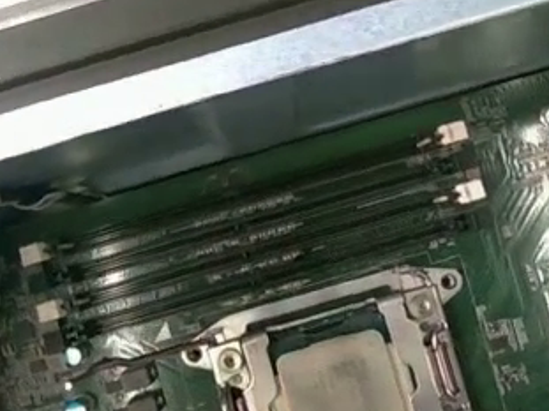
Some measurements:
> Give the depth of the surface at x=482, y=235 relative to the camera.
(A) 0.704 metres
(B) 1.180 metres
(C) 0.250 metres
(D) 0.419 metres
(C) 0.250 metres
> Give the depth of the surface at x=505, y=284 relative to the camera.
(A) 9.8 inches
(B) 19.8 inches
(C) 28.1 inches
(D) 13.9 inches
(A) 9.8 inches
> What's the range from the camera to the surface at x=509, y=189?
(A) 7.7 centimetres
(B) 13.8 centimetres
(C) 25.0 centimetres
(C) 25.0 centimetres
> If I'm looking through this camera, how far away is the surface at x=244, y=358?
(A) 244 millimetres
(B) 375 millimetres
(A) 244 millimetres
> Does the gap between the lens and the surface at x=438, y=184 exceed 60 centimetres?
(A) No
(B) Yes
(A) No
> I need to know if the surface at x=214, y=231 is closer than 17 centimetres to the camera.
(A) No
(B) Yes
(A) No
